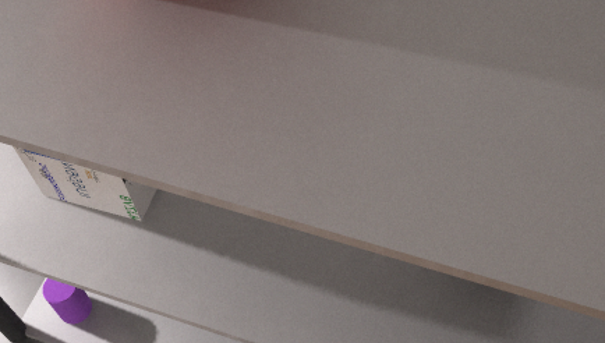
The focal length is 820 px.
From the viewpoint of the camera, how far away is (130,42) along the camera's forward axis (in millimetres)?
358

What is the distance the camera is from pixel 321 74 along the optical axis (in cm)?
34.2

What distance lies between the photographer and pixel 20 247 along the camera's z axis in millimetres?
485

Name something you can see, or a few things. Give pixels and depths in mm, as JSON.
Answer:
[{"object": "cylinder", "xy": [67, 301], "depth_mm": 593}]

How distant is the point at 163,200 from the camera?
19.53 inches

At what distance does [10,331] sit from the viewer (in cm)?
60.7

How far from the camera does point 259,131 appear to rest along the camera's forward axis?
0.33 m

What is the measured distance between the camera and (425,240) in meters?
0.30

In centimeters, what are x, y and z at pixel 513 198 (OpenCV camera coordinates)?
(7.9, 1.0, 30.5)

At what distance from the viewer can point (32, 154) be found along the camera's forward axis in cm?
45.7
